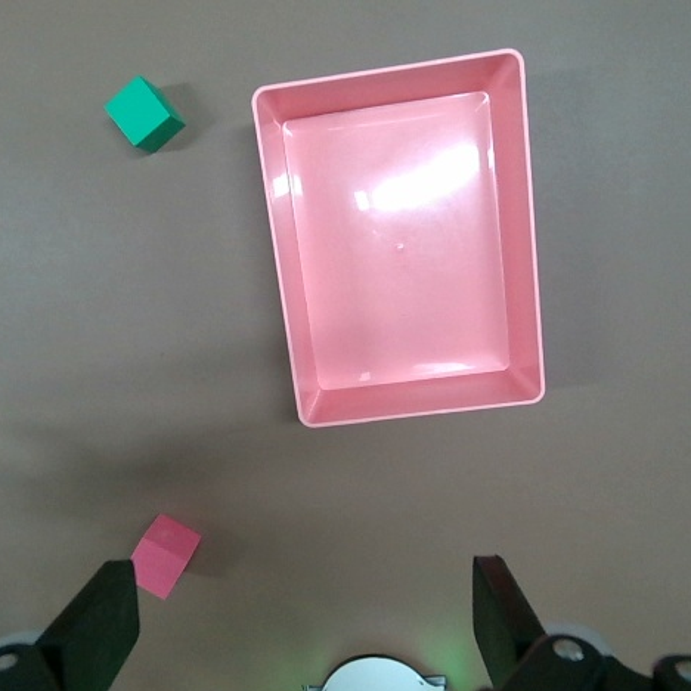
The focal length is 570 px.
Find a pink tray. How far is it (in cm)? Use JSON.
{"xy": [396, 169], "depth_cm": 60.7}
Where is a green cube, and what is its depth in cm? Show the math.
Pixel: (141, 111)
Edge pixels: (124, 133), (164, 98)
Span in the image = √((164 − 124)² + (133 − 98)²) = 53 px
Real span ≈ 5.3 cm
Depth = focal length × real span ÷ span in the image = 570 × 5.3 ÷ 53 = 57.0 cm
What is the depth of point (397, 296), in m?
0.636
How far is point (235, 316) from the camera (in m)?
0.652
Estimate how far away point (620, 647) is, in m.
0.716
